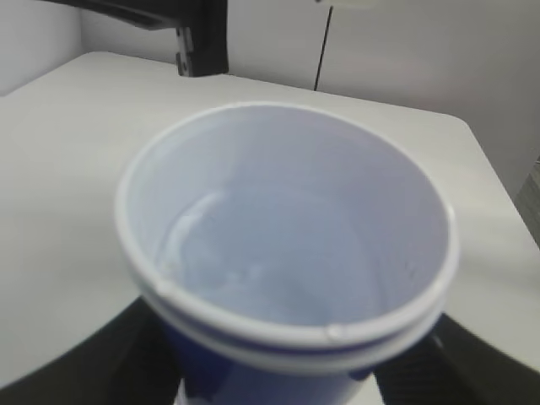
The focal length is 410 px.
Which one is closer to the lens, point (2, 321) or point (430, 24), in this image?
point (2, 321)
What's the distance from my viewpoint to point (473, 343)?
around 0.078 metres
Between point (277, 207) and point (451, 28), which is nearer the lens?
point (277, 207)
